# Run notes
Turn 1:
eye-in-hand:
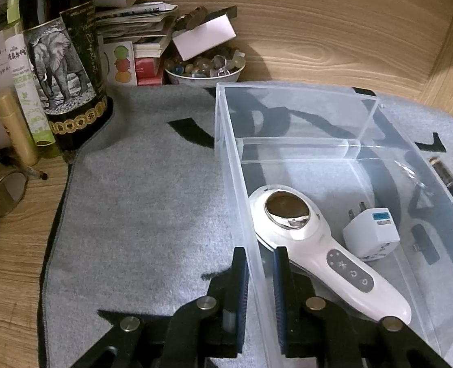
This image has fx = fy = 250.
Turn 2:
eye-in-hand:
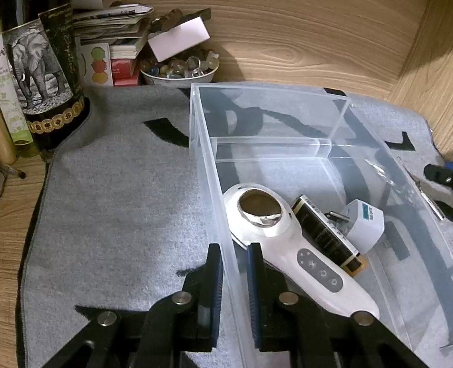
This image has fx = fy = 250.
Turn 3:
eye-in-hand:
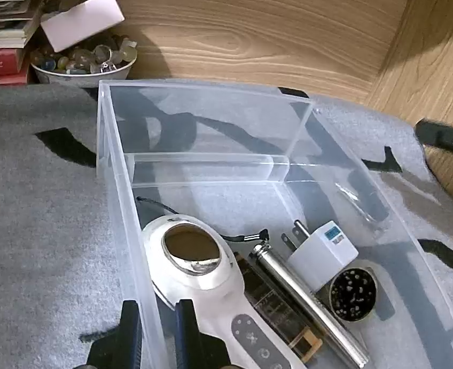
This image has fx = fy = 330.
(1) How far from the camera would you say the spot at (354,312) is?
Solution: roughly 18.1cm
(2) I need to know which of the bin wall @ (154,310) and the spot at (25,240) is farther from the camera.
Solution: the spot at (25,240)
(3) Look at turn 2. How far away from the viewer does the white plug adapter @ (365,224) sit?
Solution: roughly 16.0cm
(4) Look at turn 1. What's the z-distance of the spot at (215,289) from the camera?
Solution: roughly 9.1cm
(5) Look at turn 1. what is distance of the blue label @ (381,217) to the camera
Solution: roughly 15.5cm
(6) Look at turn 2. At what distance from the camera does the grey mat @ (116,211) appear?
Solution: roughly 18.8cm
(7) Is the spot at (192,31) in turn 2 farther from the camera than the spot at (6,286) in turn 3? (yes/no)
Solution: yes
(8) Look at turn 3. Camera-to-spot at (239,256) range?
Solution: roughly 19.7cm
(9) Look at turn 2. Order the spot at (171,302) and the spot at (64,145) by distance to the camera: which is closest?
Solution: the spot at (171,302)
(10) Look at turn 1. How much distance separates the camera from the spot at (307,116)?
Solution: roughly 21.8cm
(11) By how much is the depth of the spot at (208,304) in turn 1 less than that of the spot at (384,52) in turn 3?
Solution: 40.4cm
